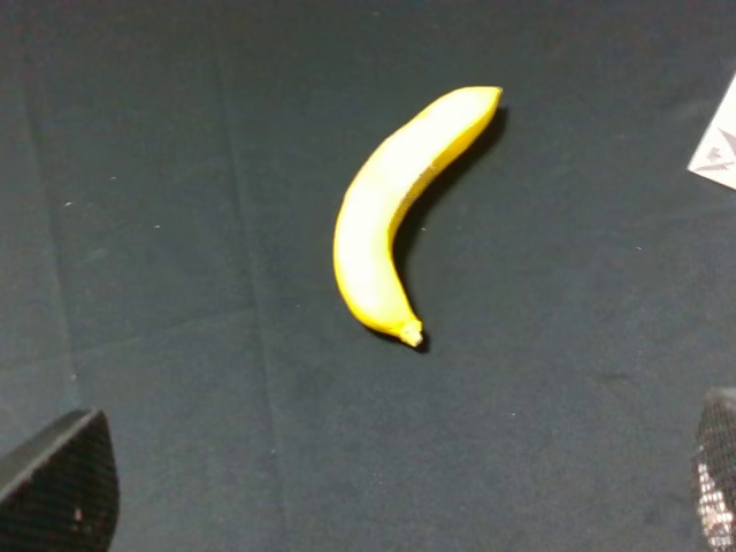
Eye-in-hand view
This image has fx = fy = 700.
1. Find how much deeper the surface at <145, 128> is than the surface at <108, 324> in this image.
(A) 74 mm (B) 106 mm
(A)
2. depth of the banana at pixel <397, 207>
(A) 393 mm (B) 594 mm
(A)
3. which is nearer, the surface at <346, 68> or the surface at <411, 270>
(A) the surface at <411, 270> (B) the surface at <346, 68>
(A)
